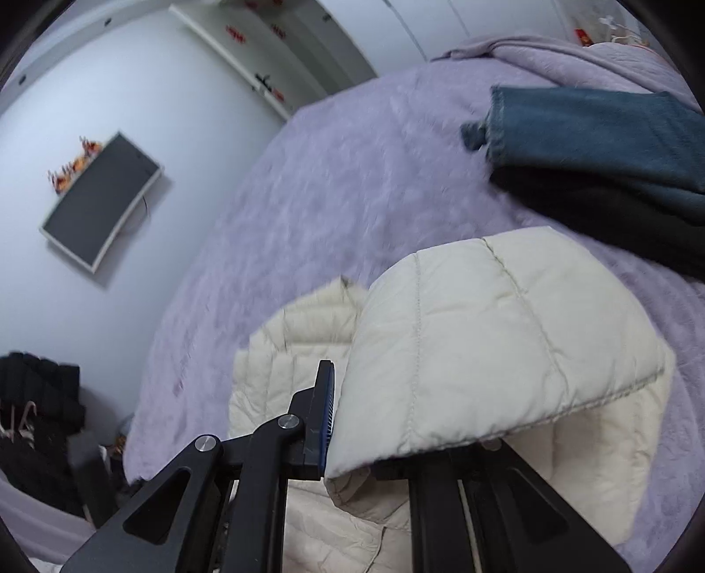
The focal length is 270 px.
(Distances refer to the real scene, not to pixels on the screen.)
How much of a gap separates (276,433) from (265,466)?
15mm

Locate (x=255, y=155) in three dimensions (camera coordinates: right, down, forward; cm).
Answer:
(-64.4, -103.1, 165.6)

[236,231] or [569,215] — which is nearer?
[569,215]

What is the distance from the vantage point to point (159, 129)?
3.501 ft

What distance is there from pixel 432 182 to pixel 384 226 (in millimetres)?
105

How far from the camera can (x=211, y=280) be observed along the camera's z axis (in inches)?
25.67

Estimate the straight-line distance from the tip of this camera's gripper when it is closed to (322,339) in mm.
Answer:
174

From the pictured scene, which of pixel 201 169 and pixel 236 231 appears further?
pixel 201 169

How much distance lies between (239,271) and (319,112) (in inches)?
34.66

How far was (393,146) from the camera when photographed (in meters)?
0.49

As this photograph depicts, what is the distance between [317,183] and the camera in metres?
0.59

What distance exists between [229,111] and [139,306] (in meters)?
1.42

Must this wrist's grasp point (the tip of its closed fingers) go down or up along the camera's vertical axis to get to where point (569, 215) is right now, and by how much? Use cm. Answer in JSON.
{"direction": "up", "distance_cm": 12.9}

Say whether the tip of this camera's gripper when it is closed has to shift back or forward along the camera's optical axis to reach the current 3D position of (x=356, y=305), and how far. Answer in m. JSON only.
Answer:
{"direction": "forward", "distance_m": 0.171}

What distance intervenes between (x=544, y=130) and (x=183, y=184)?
1.66 metres

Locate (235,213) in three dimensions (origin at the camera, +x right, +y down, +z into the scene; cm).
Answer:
(-37.5, -29.4, 83.2)

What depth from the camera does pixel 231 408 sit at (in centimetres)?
33.0

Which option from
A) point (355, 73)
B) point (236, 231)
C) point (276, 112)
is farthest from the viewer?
point (355, 73)

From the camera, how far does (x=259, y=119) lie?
5.327 feet

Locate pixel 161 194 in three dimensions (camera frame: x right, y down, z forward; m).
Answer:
(-1.025, -0.588, 1.167)

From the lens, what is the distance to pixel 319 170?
622mm

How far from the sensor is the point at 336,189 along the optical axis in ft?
1.71

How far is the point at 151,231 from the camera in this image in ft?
3.75

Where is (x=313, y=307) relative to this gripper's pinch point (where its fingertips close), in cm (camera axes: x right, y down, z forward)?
(-4.0, -2.7, 19.8)

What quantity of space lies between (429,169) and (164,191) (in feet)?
4.77

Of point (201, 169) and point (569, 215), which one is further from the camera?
point (201, 169)

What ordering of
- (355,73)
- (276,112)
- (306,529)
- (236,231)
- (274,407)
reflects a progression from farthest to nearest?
(355,73)
(276,112)
(236,231)
(274,407)
(306,529)
